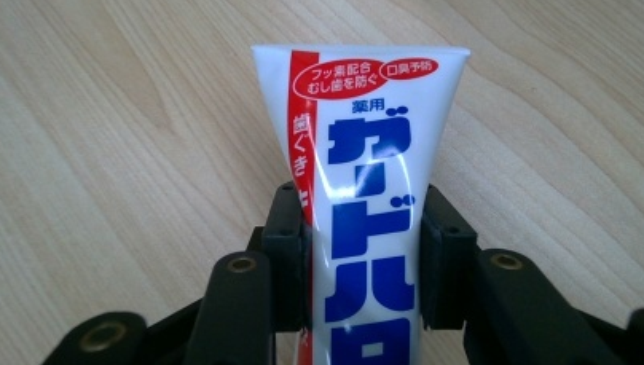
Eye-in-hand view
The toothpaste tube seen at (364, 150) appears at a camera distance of 3.0 in.
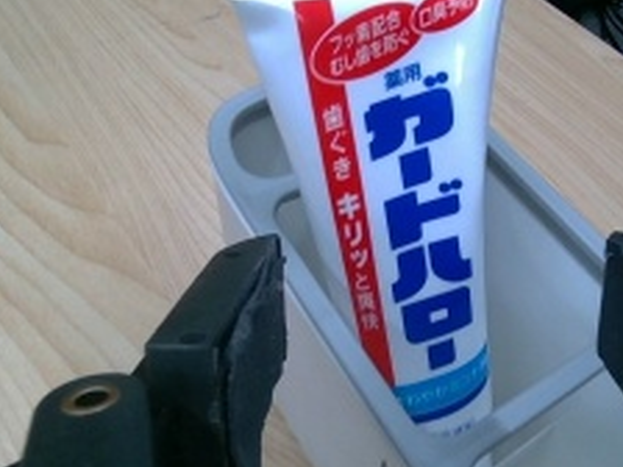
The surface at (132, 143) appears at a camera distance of 12.7 in.
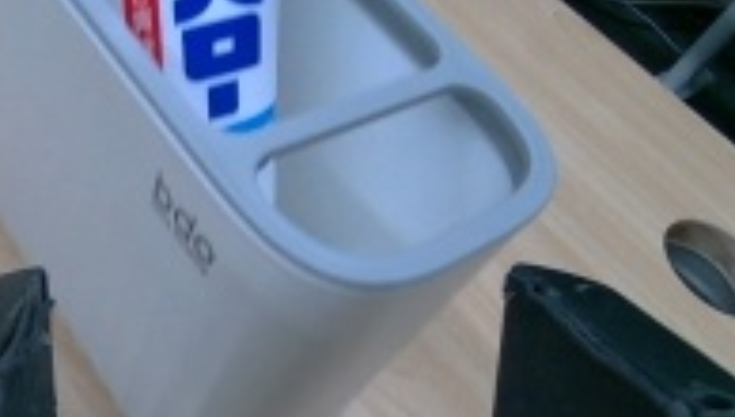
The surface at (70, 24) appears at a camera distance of 6.3 in.
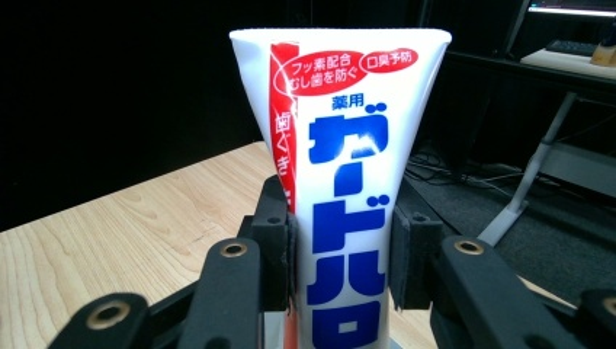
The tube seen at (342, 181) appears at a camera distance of 3.1 in.
